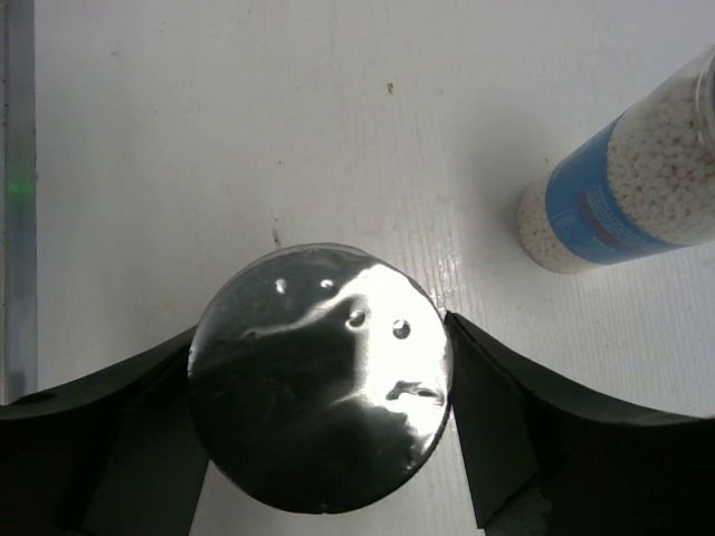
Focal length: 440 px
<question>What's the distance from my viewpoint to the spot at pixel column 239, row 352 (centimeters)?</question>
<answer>9.1</answer>
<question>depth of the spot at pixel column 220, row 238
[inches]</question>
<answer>9.6</answer>
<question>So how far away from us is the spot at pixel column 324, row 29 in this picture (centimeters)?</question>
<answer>26.2</answer>
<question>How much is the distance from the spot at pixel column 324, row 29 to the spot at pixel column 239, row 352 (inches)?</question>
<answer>9.3</answer>
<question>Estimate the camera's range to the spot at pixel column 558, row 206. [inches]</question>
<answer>7.9</answer>
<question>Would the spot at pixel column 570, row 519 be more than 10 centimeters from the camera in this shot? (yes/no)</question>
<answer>no</answer>
